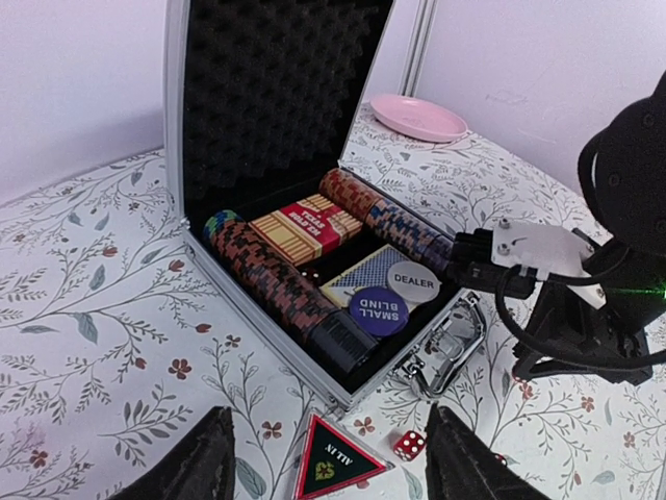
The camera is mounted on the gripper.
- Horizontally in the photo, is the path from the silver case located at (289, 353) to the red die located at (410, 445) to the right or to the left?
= right
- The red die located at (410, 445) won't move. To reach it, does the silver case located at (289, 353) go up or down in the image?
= down
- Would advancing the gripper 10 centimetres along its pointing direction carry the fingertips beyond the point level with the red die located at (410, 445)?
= Yes.
